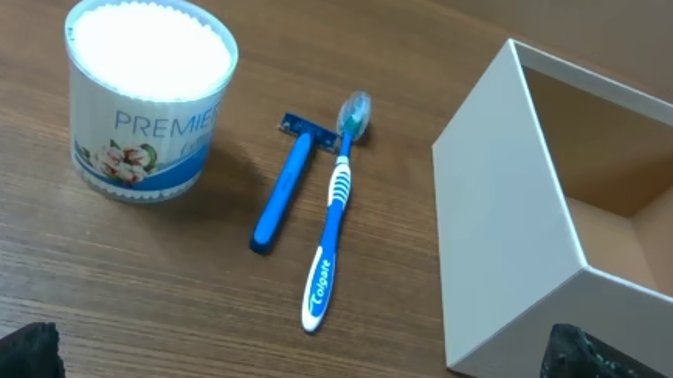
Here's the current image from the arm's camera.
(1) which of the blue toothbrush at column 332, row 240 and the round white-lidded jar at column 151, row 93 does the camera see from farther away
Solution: blue toothbrush
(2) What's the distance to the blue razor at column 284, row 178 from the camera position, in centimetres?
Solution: 30.2
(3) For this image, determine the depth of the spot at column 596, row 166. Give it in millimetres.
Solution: 400
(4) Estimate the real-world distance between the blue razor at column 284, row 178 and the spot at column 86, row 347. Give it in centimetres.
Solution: 14.0
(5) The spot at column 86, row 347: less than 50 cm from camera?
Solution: yes
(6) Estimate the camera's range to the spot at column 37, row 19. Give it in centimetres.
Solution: 33.1
